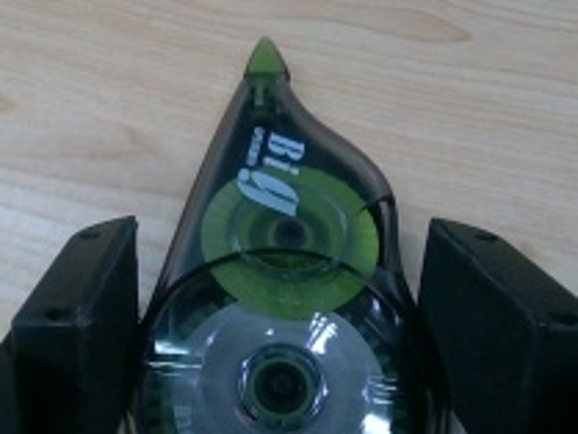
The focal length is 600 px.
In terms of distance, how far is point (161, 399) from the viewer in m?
0.075

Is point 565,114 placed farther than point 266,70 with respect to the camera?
Yes

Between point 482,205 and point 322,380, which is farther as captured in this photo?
point 482,205

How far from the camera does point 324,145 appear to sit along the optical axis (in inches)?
3.74

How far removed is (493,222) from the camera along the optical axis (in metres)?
0.126

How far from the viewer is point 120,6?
6.00 inches

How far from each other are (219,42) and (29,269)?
0.237ft

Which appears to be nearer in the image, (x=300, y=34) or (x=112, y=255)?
(x=112, y=255)

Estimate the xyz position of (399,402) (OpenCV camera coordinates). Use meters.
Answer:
(0.014, 0.023, 0.077)

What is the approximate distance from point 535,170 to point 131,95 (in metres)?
0.090

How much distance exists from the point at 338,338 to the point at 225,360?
0.015 metres

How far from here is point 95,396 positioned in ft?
0.225

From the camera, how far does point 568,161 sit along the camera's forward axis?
0.446ft

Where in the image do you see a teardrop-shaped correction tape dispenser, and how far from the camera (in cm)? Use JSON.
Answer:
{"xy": [277, 335], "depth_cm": 7.8}

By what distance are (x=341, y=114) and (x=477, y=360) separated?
7.2 centimetres

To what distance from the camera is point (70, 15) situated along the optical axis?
5.88 inches

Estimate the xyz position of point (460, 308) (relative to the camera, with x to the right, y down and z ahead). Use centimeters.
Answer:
(2.3, 1.3, 8.5)

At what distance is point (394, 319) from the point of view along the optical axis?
8.2 centimetres
